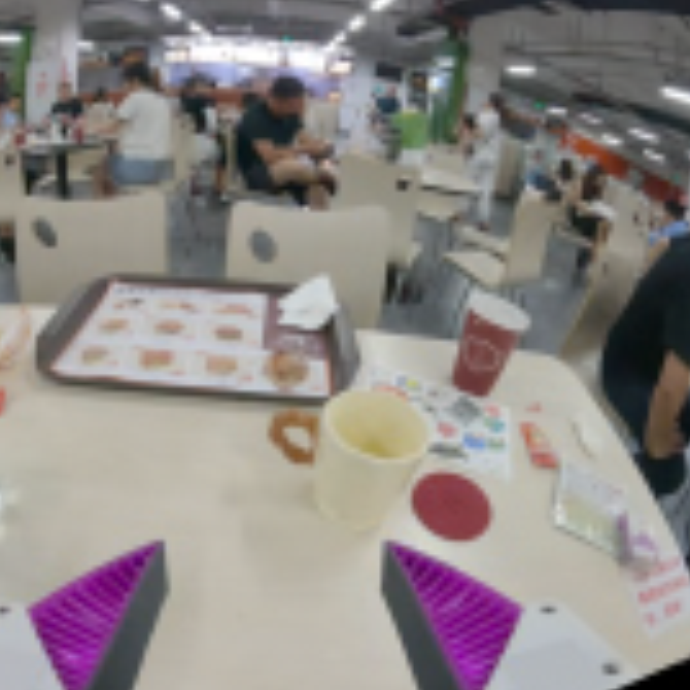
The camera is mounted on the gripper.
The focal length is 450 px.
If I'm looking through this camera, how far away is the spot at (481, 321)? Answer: 55.7 centimetres
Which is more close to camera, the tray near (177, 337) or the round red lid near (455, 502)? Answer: the round red lid
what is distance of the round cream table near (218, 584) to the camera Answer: 31.5 centimetres
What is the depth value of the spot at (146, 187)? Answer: 239.9 centimetres
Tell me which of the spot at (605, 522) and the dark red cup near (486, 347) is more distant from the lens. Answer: the dark red cup near (486, 347)
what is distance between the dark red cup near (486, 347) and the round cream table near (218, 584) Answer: 42.8 centimetres
